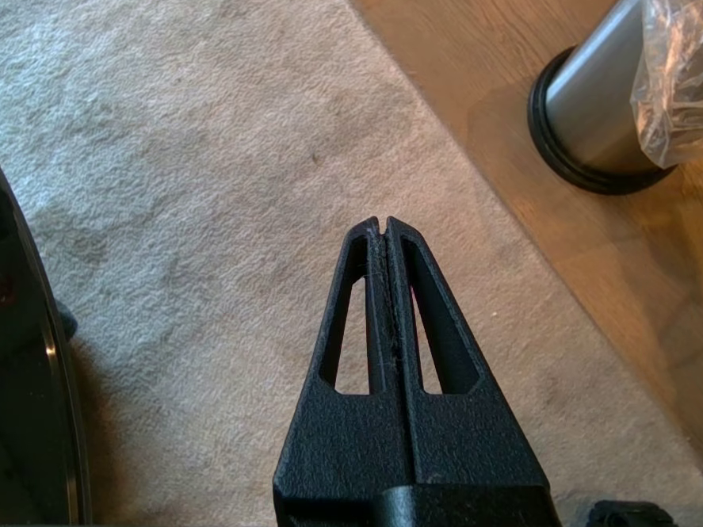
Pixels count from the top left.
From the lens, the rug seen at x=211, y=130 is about 744 mm away.
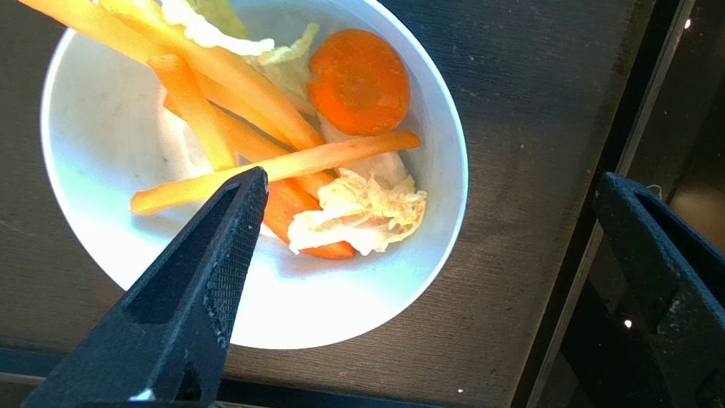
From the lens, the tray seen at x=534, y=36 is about 153 mm away.
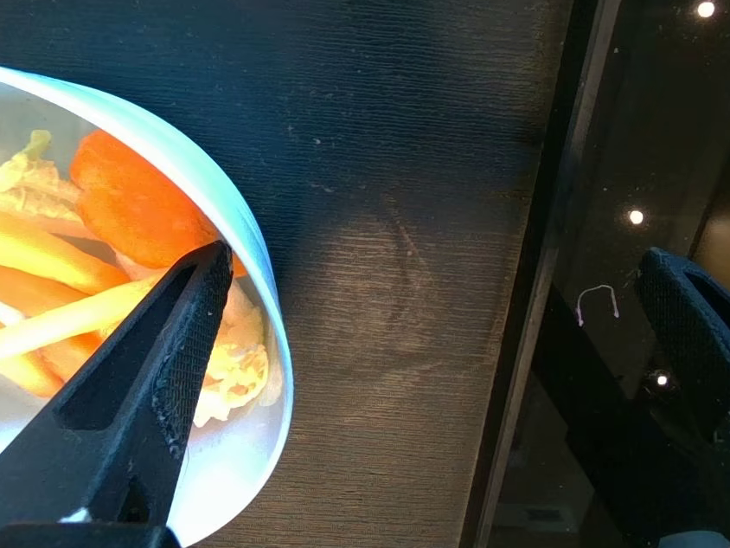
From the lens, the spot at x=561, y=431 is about 183 mm away.
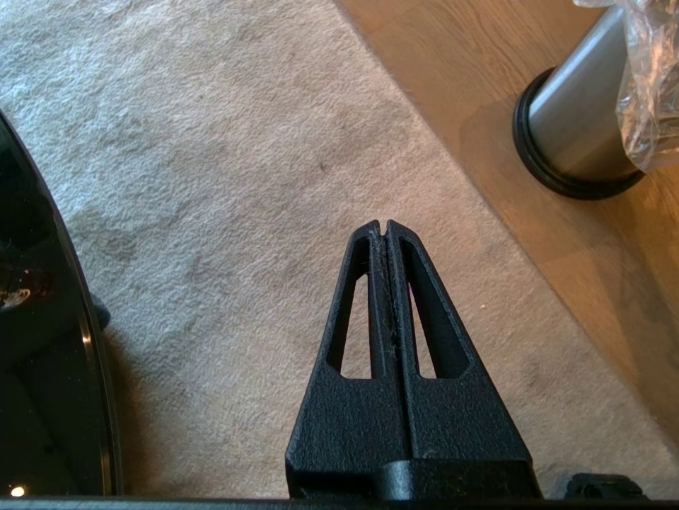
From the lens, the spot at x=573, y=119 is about 636 mm away.
